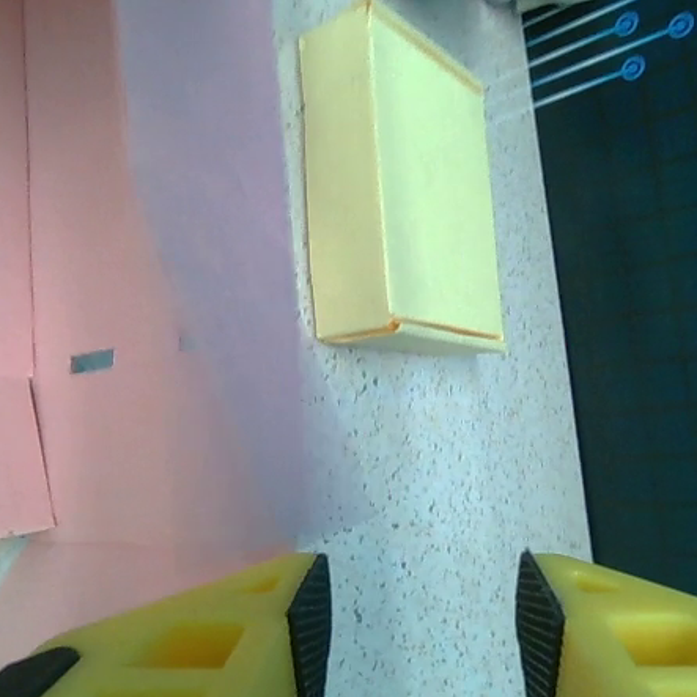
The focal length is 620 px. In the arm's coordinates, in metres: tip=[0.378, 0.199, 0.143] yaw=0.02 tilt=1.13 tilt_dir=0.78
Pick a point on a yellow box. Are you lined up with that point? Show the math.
Yellow box: pixel (401, 208)
Going straight down, the gripper lands at: (8, 543)
Error right in the image ≈ 0.125 m
Error up in the image ≈ 0.135 m
Image right, in the arm's axes = (cos(yaw), sin(yaw)) = (cos(0.02), sin(0.02)) = (1.000, 0.020)
Image up, in the arm's axes = (-sin(yaw), cos(yaw)) = (-0.020, 1.000)
Move = error right × image right + error up × image up = 0.125 × (1.000, 0.020) + 0.135 × (-0.020, 1.000) = (0.122, 0.138) m
New position = tip + move = (0.378, 0.199) + (0.122, 0.138) = (0.500, 0.337) m
Distance to move = √(0.122² + 0.138²) = 0.184 m
Lined up (within 0.02 m)? 0.184 ≥ 0.02, so no
